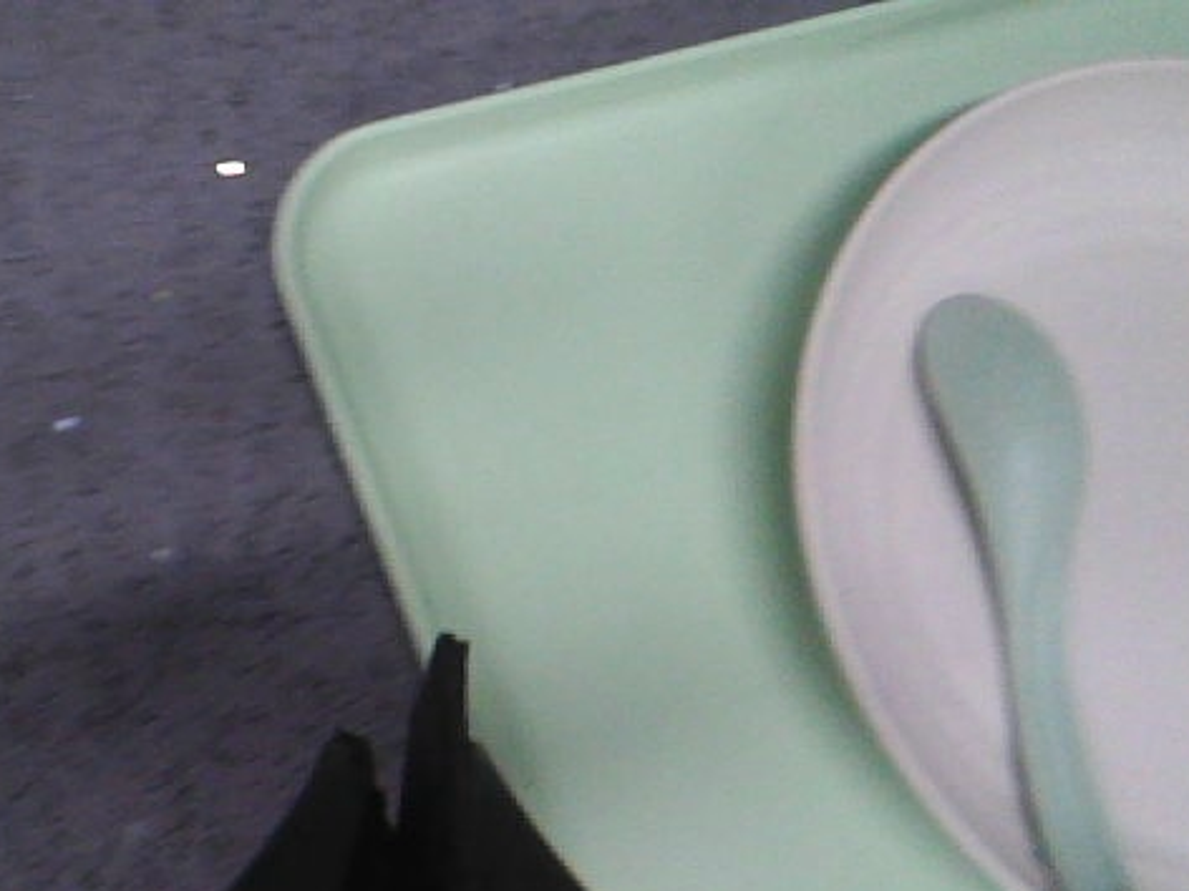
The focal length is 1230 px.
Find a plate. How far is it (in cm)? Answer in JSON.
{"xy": [1066, 200], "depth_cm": 31.5}
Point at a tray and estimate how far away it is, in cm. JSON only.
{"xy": [552, 283], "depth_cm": 29.0}
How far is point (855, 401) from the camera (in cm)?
29.6
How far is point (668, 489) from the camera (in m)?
0.284
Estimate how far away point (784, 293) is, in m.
0.299
